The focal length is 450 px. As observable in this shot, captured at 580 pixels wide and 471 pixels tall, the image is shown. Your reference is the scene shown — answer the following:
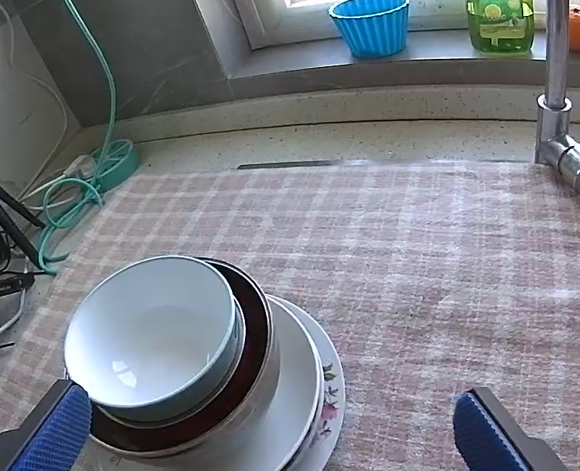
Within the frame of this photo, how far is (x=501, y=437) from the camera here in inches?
3.40

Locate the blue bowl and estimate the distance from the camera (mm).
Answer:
(151,332), 272 mm

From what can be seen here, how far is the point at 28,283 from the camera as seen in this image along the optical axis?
0.56 m

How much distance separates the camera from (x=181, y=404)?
214mm

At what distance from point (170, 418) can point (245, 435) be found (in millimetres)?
50

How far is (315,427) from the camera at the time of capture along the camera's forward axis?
261mm

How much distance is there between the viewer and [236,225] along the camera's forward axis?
484 mm

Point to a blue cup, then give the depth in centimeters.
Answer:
(369, 19), 52.8 centimeters

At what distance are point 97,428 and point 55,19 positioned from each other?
70.4 cm

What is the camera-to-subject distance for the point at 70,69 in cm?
71.5

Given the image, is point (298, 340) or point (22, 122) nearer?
point (298, 340)

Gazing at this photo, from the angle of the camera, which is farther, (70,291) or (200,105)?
(200,105)

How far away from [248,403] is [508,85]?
51.8 cm

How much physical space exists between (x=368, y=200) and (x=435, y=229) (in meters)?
0.08

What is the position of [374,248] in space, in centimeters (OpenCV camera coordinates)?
(7.8, 1.1, 40.6)

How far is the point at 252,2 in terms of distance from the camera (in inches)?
26.21

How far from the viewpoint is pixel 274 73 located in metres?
0.63

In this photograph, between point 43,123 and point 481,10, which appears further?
point 43,123

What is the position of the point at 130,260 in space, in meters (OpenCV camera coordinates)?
(-0.183, 0.028, 0.493)

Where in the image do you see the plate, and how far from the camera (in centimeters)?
(267, 456), 24.2 centimeters
